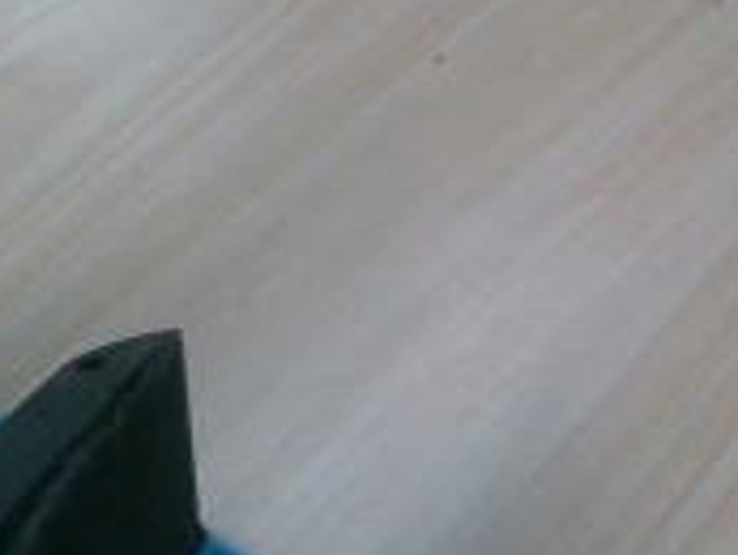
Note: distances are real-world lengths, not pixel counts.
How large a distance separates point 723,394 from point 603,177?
0.05 metres

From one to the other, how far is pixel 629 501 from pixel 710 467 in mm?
16

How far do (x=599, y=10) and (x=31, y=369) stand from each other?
14.8 centimetres

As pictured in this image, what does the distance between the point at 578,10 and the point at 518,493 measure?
0.12 m

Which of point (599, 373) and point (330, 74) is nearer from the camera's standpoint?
point (599, 373)

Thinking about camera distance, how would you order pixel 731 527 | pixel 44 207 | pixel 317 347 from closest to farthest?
pixel 731 527 < pixel 317 347 < pixel 44 207

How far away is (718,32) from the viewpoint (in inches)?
8.36

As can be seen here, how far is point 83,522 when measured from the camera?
73 mm

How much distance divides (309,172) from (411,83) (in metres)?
0.03

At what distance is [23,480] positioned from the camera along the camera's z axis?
6.9cm

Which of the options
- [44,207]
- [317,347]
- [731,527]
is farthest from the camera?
[44,207]

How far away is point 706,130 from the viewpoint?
199 mm

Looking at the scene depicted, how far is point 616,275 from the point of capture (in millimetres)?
182

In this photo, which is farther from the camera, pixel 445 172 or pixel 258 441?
pixel 445 172

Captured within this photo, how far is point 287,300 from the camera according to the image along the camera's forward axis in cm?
18.5

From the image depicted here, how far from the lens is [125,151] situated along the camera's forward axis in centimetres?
20.6

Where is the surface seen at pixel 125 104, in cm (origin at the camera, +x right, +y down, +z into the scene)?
(-5.3, -3.8, 21.3)

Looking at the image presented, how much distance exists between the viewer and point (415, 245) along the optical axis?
189 mm

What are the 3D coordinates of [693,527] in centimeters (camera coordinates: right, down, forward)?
(5.7, 4.4, 15.6)

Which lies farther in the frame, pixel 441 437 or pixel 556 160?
pixel 556 160

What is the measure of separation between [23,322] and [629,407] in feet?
0.39

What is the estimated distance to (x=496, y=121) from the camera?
203mm

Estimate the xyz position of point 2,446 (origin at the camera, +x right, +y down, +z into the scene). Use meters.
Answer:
(-0.029, 0.013, 0.074)
